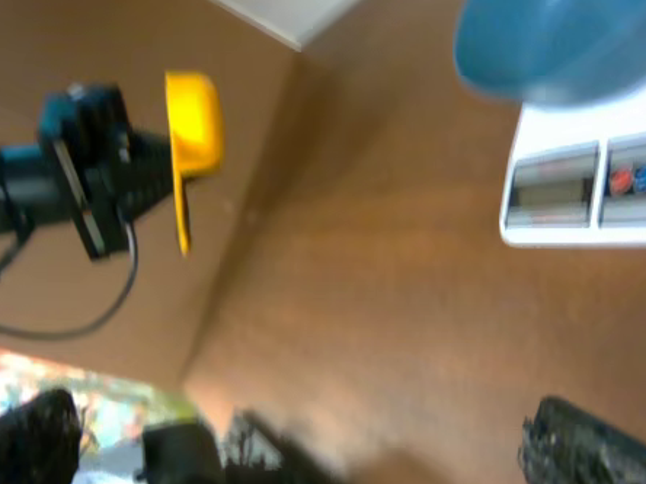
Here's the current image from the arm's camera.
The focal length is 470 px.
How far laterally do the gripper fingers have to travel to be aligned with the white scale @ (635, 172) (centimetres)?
19.8 right
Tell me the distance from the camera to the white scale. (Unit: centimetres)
28.6
